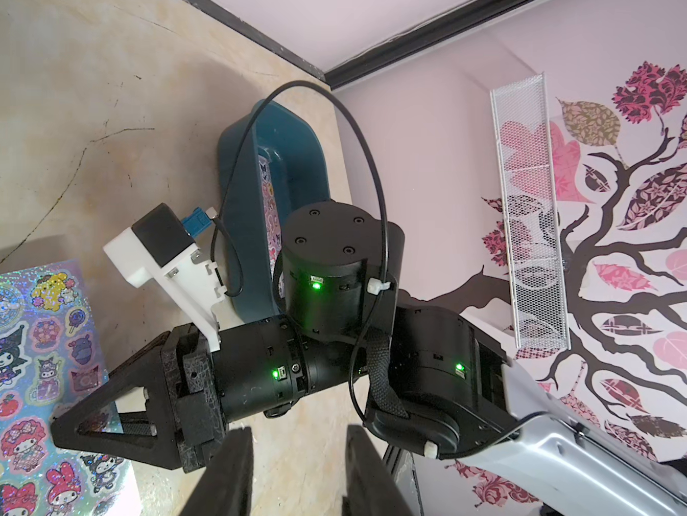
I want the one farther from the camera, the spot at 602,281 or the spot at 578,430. the spot at 602,281
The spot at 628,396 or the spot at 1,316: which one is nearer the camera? the spot at 1,316
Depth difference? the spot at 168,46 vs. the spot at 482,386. 9.7 centimetres
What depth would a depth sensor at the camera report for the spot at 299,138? 44.8 centimetres
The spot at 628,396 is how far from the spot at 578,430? 58.9 centimetres
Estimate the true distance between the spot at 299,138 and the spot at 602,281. 58.7 centimetres
